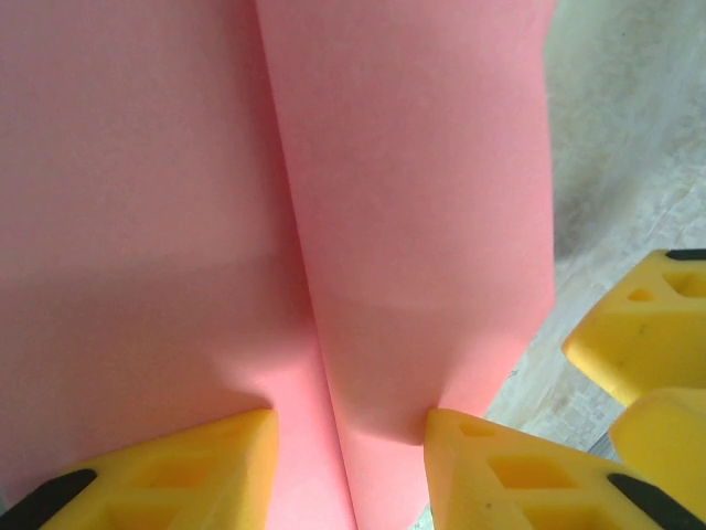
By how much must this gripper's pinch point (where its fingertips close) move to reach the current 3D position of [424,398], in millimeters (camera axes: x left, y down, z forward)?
(-18, -4, 8)

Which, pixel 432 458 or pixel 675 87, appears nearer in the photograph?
pixel 432 458

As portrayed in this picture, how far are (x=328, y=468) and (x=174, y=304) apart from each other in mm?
66

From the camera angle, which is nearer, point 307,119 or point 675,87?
point 307,119

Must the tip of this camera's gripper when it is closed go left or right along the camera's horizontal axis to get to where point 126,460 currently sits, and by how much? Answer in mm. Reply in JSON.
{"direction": "left", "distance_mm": 35}

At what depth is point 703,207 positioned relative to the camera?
0.955ft

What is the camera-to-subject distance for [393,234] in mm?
82

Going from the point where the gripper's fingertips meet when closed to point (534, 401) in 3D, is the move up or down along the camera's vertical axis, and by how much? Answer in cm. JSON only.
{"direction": "down", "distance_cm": 3.5}

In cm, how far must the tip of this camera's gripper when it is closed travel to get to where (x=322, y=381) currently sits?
1.1

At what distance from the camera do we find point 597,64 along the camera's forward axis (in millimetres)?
117

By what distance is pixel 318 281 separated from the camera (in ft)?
0.267

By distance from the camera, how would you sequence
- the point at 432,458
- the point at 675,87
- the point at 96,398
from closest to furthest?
the point at 96,398
the point at 432,458
the point at 675,87

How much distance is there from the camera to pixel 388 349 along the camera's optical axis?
0.302ft

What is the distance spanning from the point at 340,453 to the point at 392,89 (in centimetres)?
8.6

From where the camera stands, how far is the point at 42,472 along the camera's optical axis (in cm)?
6.3

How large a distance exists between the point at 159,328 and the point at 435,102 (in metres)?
0.060

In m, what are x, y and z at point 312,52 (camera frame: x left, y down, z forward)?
(0.005, -0.030, 0.060)

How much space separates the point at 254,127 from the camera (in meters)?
0.061

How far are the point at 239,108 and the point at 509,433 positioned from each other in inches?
2.73

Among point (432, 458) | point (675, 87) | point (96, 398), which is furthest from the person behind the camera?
point (675, 87)

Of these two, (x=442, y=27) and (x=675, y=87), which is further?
(x=675, y=87)

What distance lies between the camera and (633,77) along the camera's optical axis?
0.135 m

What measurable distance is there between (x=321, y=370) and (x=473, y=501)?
41 millimetres

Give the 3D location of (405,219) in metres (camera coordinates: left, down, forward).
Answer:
(-0.011, -0.009, 0.082)

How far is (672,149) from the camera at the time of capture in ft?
0.633

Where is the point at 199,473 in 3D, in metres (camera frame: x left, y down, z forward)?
(0.024, 0.033, 0.070)
